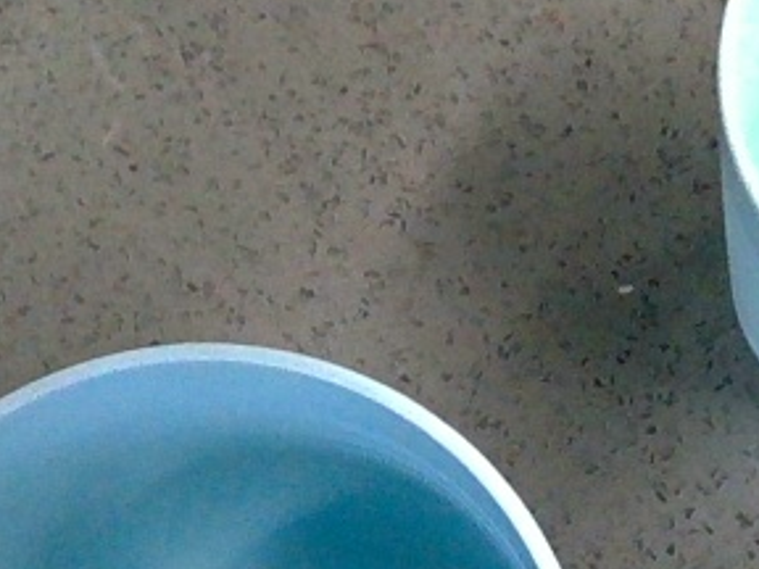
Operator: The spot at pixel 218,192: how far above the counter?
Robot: 0.0cm.
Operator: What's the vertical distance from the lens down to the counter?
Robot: 20.7cm.
